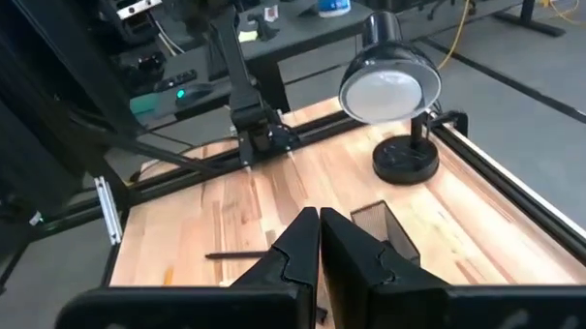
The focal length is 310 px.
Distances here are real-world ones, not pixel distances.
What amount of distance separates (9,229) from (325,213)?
101.6 cm

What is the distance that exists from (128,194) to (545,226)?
0.828 m

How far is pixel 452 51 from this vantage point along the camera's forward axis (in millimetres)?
2563

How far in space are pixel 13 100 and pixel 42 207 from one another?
365mm

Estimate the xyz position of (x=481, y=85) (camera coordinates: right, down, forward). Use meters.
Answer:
(1.277, -0.535, 2.116)

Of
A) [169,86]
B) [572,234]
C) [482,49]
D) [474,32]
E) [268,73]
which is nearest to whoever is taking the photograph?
[572,234]

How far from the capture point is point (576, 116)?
1.660 m

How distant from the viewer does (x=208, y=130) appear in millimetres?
1003

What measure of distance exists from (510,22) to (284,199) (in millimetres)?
3053

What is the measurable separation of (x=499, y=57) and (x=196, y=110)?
7.621ft

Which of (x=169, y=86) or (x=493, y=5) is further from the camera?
(x=493, y=5)

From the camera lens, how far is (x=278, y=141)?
2.470 feet

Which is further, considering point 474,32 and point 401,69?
point 474,32

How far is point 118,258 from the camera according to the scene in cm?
64.1

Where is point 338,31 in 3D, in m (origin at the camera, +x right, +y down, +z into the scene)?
(0.142, -0.416, 0.981)

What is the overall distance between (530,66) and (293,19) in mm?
1877

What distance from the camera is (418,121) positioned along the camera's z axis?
0.597 metres

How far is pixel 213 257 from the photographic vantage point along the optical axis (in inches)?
22.84

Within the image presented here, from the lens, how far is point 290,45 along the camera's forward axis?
973mm

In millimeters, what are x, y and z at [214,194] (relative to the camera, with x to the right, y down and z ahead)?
(-182, 68, 727)

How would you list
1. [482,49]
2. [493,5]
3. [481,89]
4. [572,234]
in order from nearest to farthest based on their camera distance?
[572,234], [481,89], [482,49], [493,5]

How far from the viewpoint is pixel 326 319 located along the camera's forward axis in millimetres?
441
